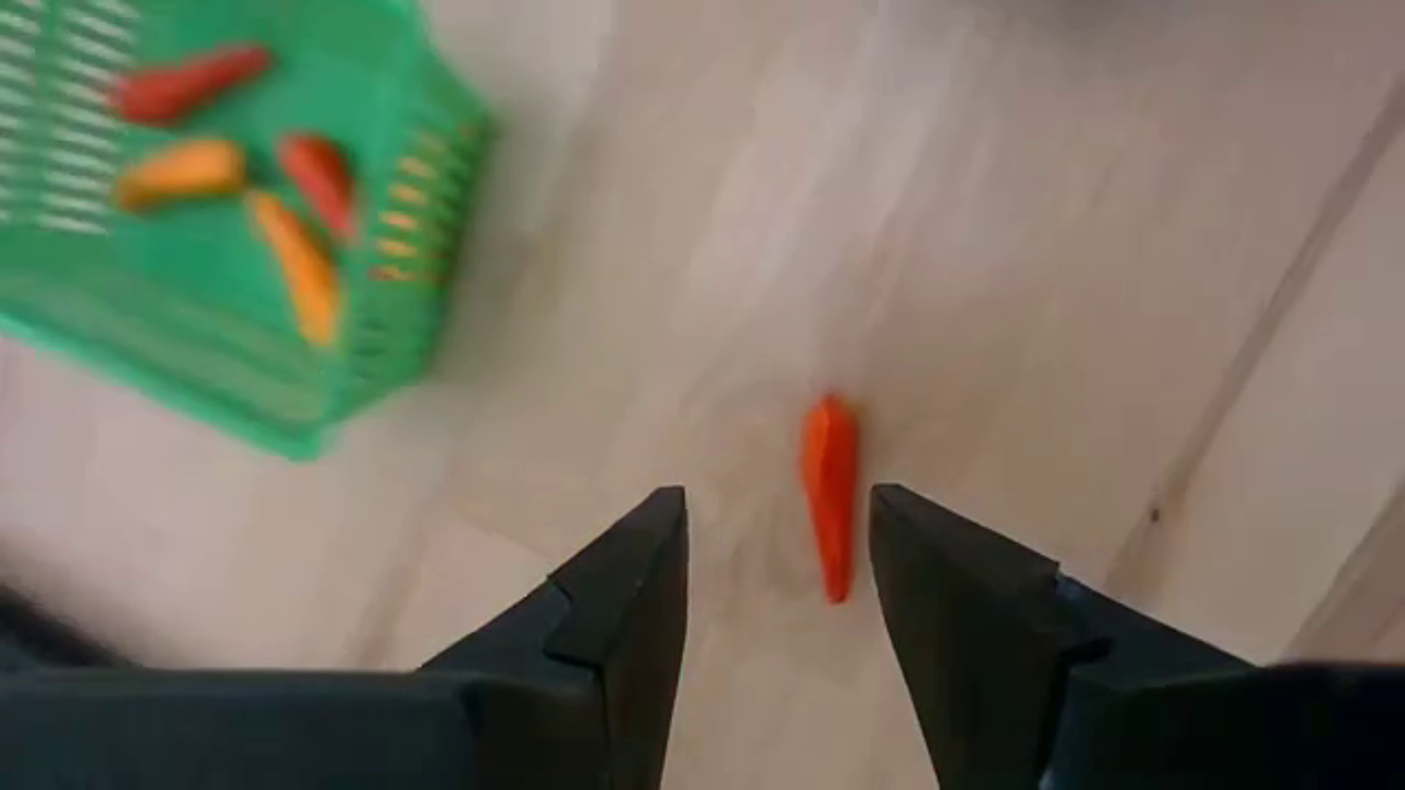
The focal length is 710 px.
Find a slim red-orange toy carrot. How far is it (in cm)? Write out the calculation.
Pixel: (830, 424)
Endpoints: (829, 396), (829, 600)
Span in pixels = 600 - 396 = 204 px
True span ≈ 5.9 cm
Distance = focal length * true span / span in pixels = 710 * 5.9 / 204 = 20.5 cm
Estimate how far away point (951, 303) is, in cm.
18.9
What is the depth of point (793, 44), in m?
0.19
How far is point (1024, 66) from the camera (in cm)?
17.8
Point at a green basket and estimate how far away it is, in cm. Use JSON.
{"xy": [143, 292], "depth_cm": 22.3}
